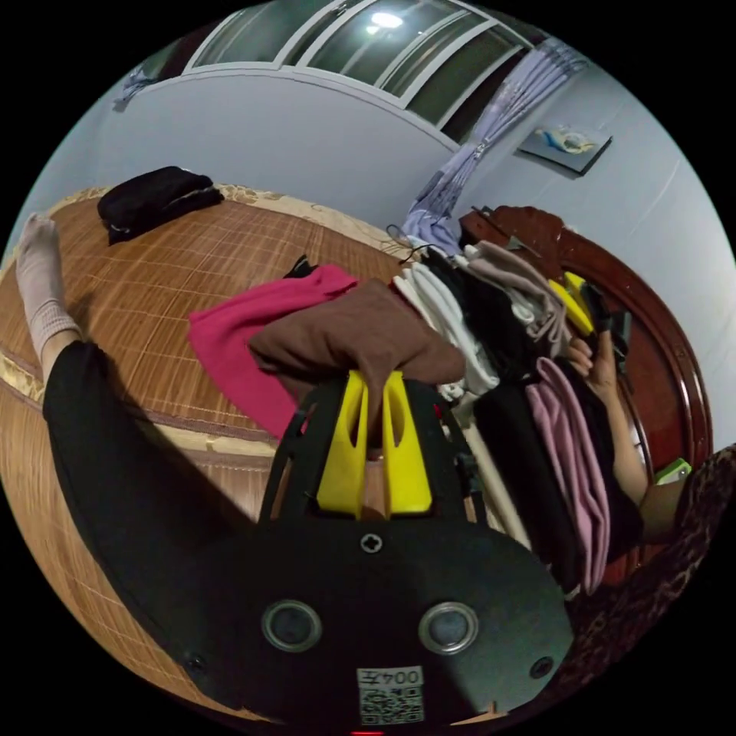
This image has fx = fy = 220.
| the point at column 267, row 248 camera depth | 525 millimeters. |
| camera range to the point at column 215, row 508 | 206 millimeters. |
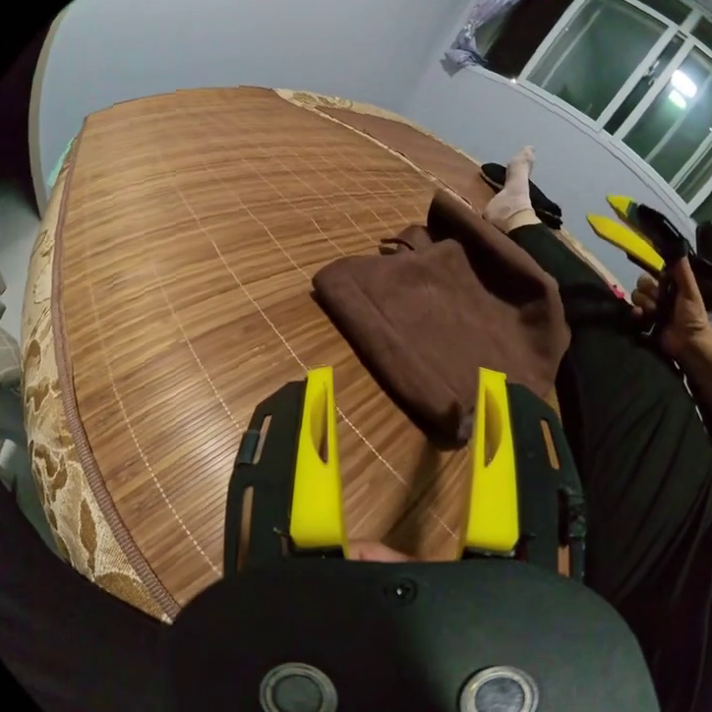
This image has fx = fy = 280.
| the point at column 398, row 294 camera depth | 303 millimeters. |
| camera range to the point at column 375, row 202 | 489 millimeters. |
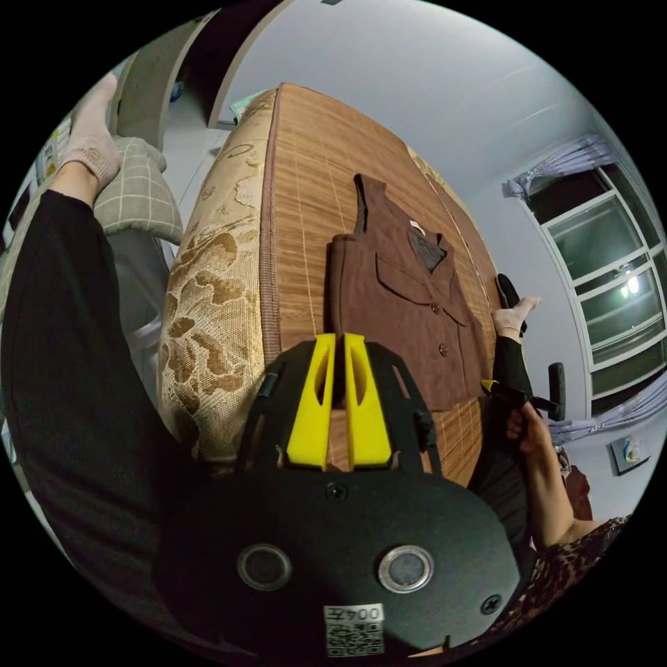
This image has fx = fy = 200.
| the point at column 458, row 223 camera depth | 808 millimeters. |
| camera range to the point at column 215, row 303 | 160 millimeters. |
